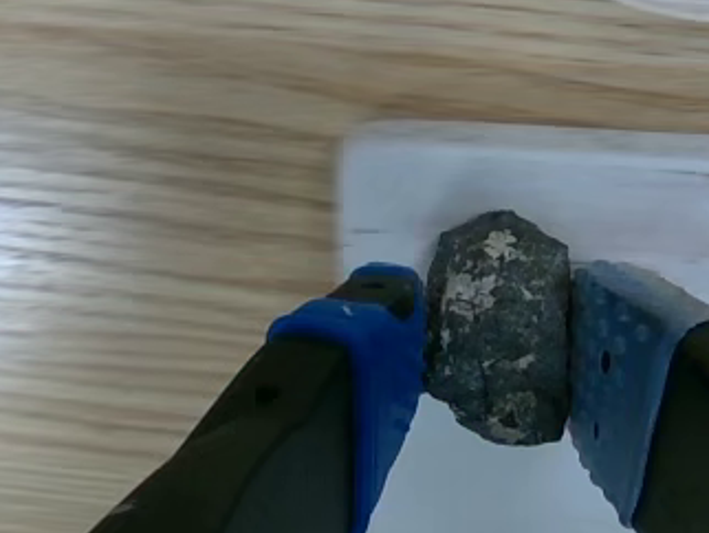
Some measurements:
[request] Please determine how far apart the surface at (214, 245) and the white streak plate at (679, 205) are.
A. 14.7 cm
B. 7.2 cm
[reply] B. 7.2 cm
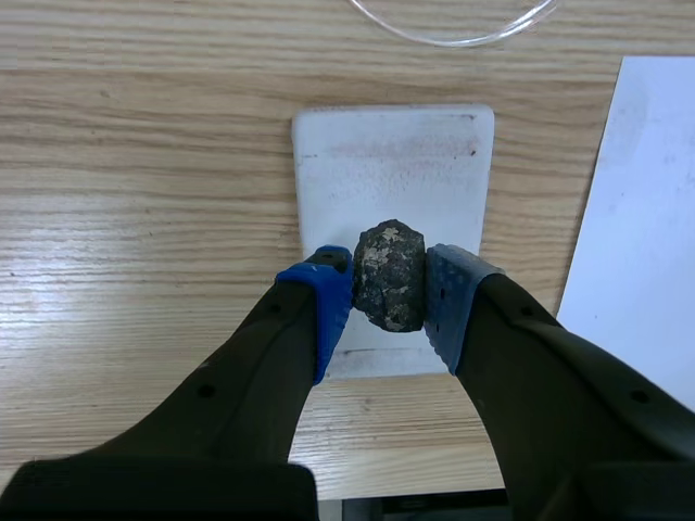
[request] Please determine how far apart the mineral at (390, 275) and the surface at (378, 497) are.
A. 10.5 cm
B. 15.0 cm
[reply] B. 15.0 cm
